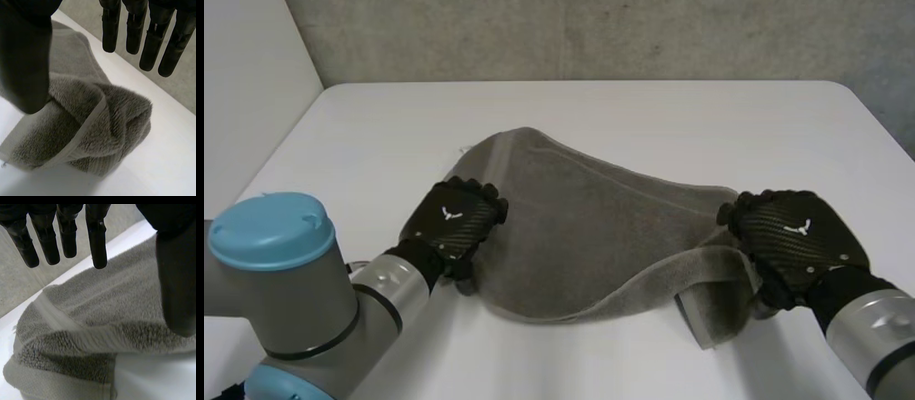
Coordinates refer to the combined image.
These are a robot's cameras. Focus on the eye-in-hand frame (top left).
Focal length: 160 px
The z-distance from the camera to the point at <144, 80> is 0.680 metres.
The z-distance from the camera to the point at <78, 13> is 0.851 metres.
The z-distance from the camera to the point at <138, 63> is 0.746 metres.
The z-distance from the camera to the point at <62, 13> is 0.883 metres.
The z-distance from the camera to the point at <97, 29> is 0.816 metres.
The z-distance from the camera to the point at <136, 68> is 0.752 metres.
